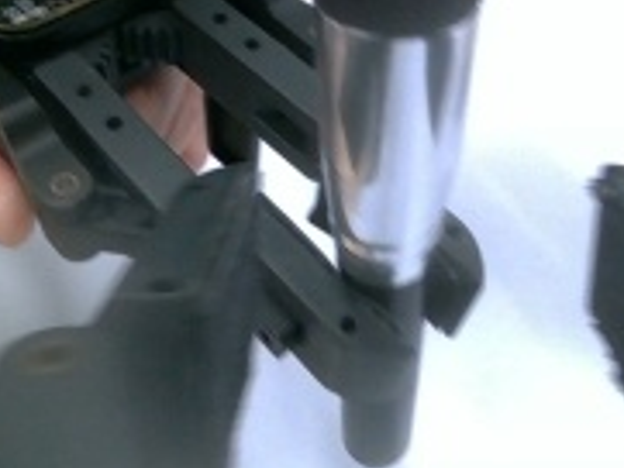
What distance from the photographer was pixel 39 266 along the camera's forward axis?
328 millimetres

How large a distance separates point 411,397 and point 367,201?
6.2cm

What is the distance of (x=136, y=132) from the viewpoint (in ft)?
0.469

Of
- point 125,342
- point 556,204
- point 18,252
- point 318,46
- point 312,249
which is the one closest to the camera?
point 125,342

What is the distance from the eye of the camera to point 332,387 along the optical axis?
0.135 meters

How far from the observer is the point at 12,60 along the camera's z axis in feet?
0.498

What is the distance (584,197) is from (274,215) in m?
0.173

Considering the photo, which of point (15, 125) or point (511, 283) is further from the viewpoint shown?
point (511, 283)

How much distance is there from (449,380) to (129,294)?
186 millimetres

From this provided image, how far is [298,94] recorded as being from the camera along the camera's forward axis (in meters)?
0.156

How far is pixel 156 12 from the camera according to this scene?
0.168 meters

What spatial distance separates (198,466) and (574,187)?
229 mm

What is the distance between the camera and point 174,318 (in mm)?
70

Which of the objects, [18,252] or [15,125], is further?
[18,252]

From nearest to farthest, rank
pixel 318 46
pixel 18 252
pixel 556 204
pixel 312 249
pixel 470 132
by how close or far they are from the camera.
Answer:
pixel 318 46, pixel 312 249, pixel 556 204, pixel 470 132, pixel 18 252

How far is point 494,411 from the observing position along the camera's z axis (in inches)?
9.16

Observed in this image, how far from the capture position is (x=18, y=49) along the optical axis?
5.94 inches

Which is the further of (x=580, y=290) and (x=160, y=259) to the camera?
(x=580, y=290)

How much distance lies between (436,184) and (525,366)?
15.0 cm

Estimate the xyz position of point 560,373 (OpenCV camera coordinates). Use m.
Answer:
(0.078, 0.043, 0.233)

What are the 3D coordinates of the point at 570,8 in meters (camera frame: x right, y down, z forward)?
(0.121, -0.105, 0.335)

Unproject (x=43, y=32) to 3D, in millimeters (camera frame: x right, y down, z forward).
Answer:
(-54, -41, 152)
